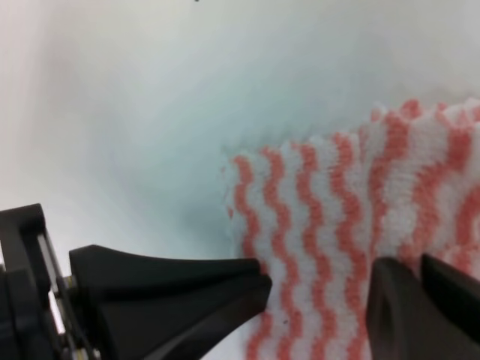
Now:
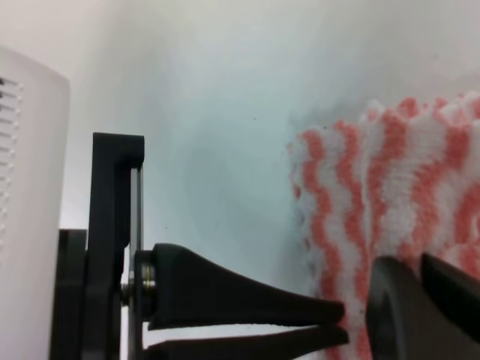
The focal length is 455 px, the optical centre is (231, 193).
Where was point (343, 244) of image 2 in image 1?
[267, 261]
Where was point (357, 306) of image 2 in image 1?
[281, 317]
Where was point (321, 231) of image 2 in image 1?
[248, 250]
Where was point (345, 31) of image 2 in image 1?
[266, 63]
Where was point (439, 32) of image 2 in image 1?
[346, 61]
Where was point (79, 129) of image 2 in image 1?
[35, 163]
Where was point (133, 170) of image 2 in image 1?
moved
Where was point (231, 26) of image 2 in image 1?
[167, 61]
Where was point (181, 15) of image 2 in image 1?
[122, 52]
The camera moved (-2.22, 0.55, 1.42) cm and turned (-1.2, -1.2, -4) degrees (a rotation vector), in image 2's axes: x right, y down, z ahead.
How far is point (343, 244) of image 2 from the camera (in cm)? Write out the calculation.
In image 1: (267, 261)
Lens distortion: small
Corrected for the turn = (267, 261) rotated by (1.2, 1.2, 4) degrees = (272, 254)
Disparity in x = 272 - 343 = -71 px
Pixels from centre = 272 - 231 = 41 px
Depth = (focal length · move right - pixels from centre · move ahead) / disparity = (455 · (-2.22) - 41 · 1.42) / (-71) = (-1010.1 - 58.22) / (-71) = -1068.32 / (-71) = 15.0 cm
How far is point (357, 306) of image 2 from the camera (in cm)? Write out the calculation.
In image 1: (281, 317)
Lens distortion: small
Corrected for the turn = (281, 317) rotated by (1.2, 1.2, 4) degrees = (282, 311)
Disparity in x = 282 - 357 = -75 px
Pixels from centre = 282 - 231 = 51 px
Depth = (focal length · move right - pixels from centre · move ahead) / disparity = (455 · (-2.22) - 51 · 1.42) / (-75) = (-1010.1 - 72.42) / (-75) = -1082.52 / (-75) = 14.4 cm
